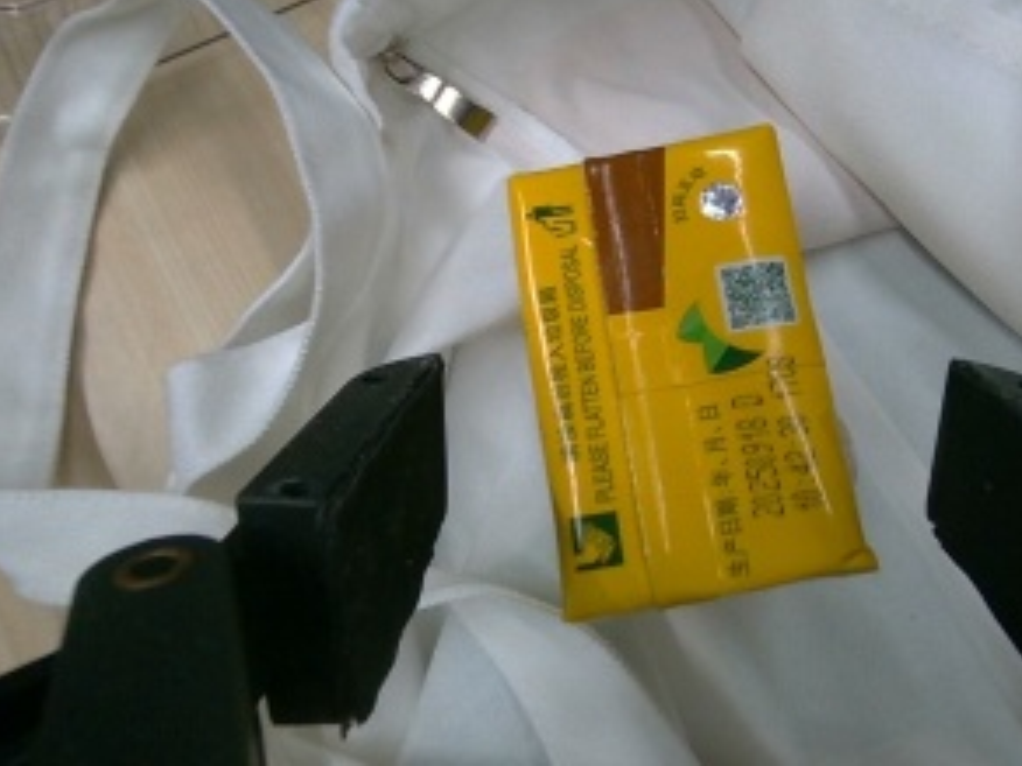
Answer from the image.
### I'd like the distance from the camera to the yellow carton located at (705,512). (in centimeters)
approximately 9.6 centimeters

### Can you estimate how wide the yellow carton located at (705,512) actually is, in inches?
approximately 1.5 inches

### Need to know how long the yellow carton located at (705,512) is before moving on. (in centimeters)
approximately 6.1 centimeters

